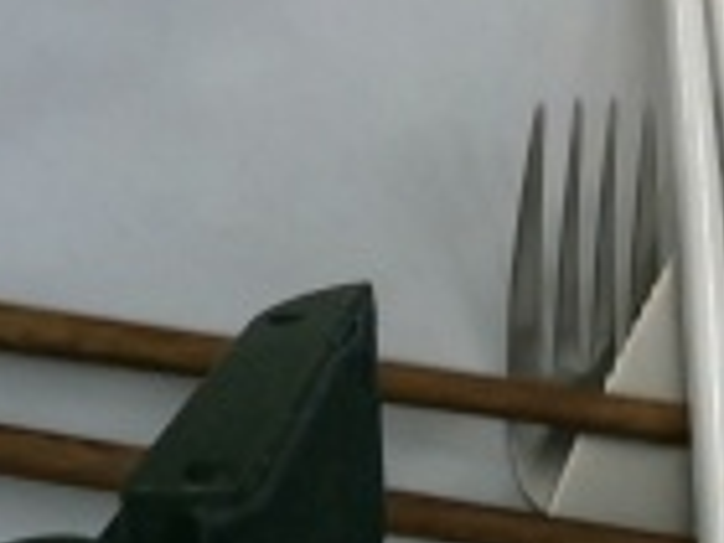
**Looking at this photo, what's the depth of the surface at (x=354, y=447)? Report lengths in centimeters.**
Depth: 9.1 cm.

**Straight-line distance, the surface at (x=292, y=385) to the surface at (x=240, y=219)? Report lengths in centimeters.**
roughly 9.5 cm

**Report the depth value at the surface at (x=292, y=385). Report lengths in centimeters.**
It's roughly 8.3 cm from the lens.

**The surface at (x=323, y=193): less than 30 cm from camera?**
Yes.

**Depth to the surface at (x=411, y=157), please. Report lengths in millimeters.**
Maybe 178 mm.

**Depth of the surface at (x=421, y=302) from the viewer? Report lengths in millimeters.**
It's 173 mm away.

